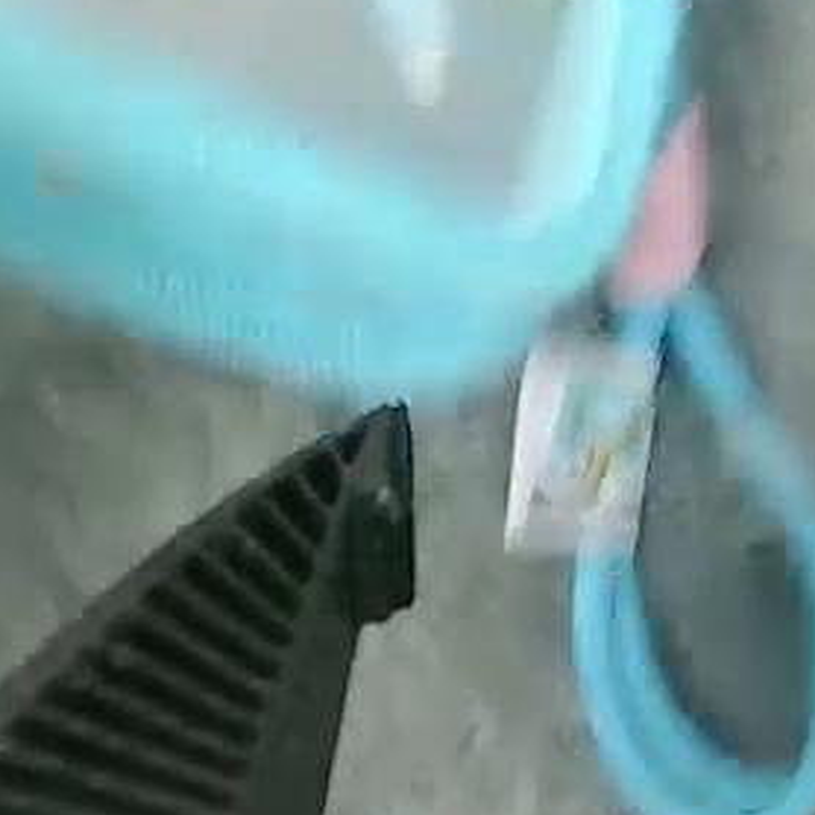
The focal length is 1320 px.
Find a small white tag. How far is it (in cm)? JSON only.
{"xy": [579, 435], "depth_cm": 21.6}
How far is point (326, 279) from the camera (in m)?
0.160
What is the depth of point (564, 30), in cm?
19.7
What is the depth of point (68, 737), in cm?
8.7
